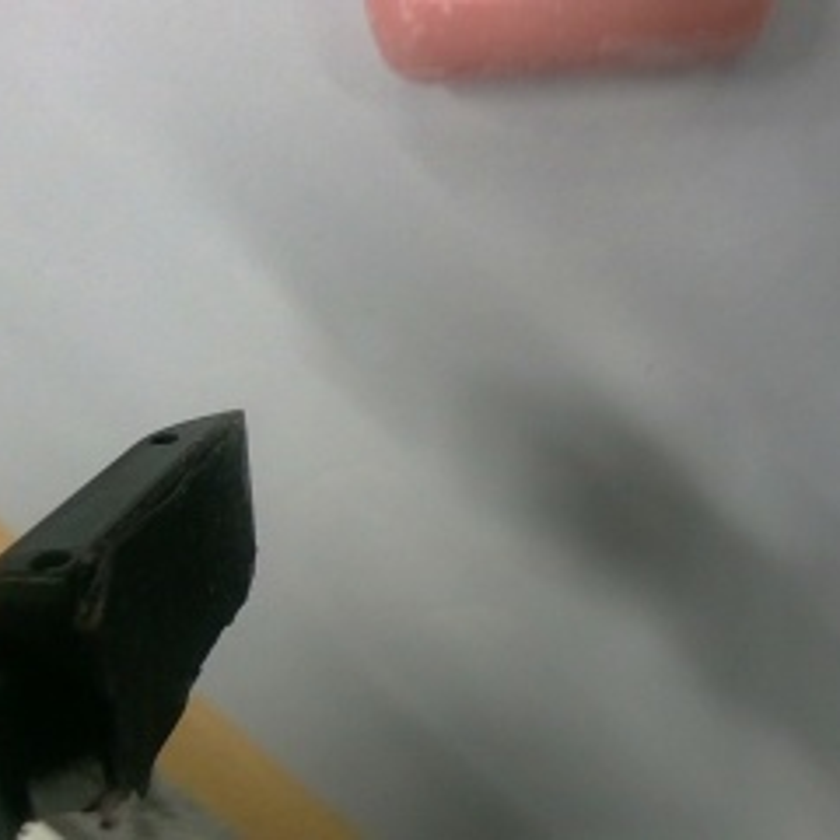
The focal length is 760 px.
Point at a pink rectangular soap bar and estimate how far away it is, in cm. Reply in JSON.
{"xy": [446, 40], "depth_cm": 9.7}
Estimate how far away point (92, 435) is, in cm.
14.3
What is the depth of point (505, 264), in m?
0.127
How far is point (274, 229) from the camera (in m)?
0.130
